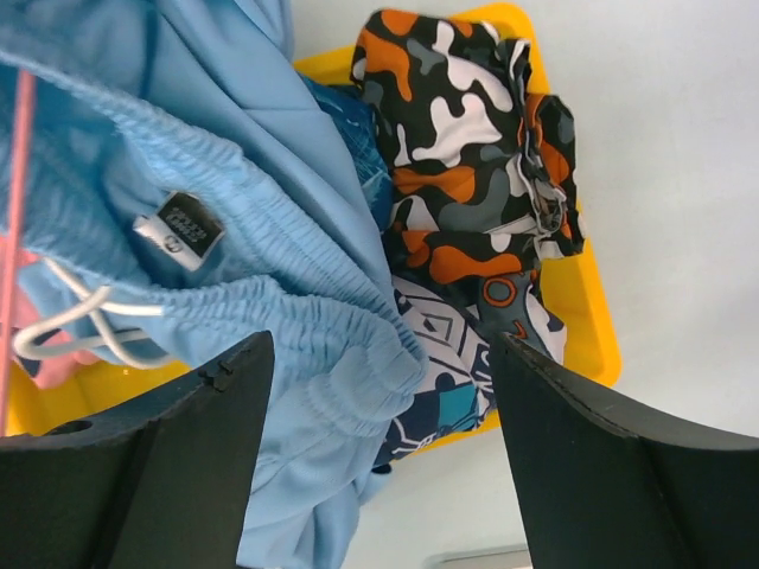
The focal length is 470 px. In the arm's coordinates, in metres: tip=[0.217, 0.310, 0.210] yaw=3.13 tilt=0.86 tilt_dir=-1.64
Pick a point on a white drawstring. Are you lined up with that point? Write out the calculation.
White drawstring: at (93, 302)
Spot straight below the gripper: (373, 317)
Offset right in the picture ~ -0.125 m
Offset up in the picture ~ 0.010 m
Picture right, in the arm's axes = (cos(yaw), sin(yaw)) = (cos(3.13), sin(3.13)) = (-1.000, 0.012)
Picture up, in the arm's axes = (-sin(yaw), cos(yaw)) = (-0.012, -1.000)
Move = offset right * picture right + offset up * picture up = -0.125 * (-1.000, 0.012) + 0.010 * (-0.012, -1.000) = (0.125, -0.011) m
Goal = tip + move = (0.217, 0.310) + (0.125, -0.011) = (0.342, 0.299) m
Distance to move = sqrt(0.125**2 + (-0.011)**2) = 0.125 m
Lined up (within 0.02 m)? 0.125 >= 0.02, so no
